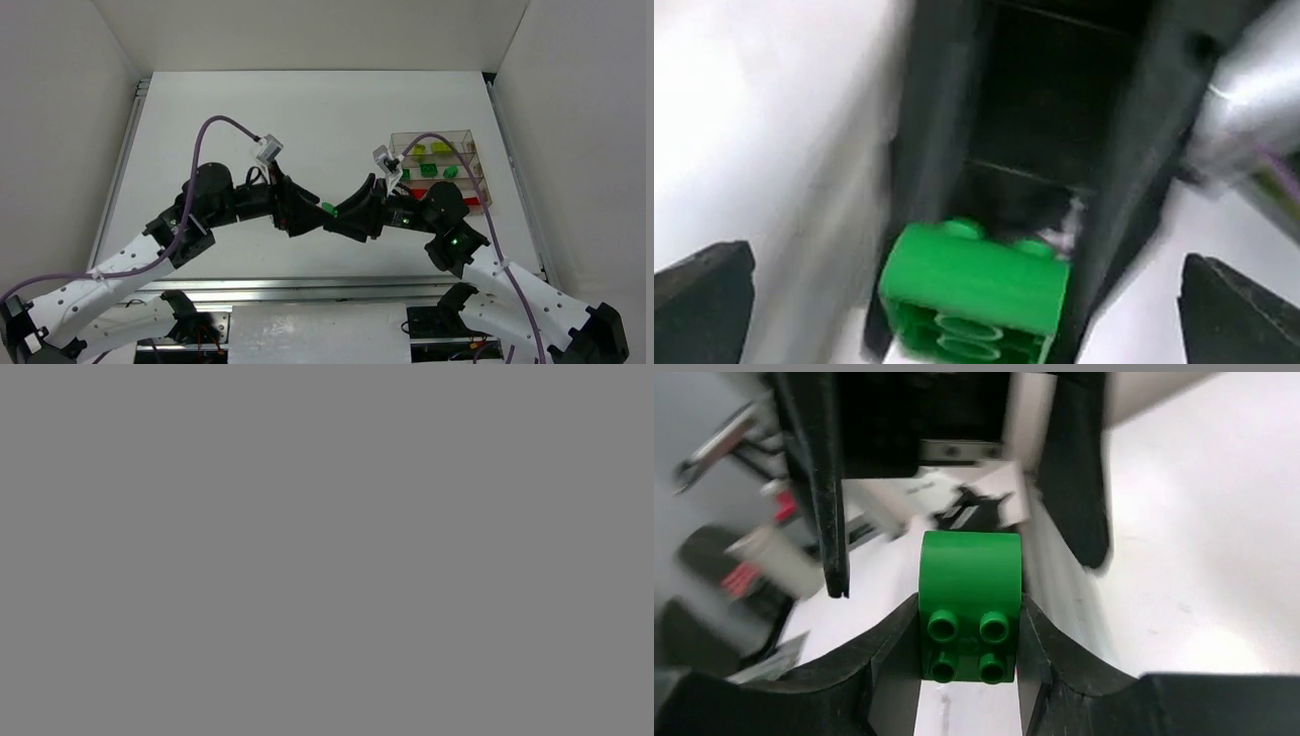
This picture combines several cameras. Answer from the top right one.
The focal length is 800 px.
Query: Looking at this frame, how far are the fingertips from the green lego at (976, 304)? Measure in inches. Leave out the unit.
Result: 0.3
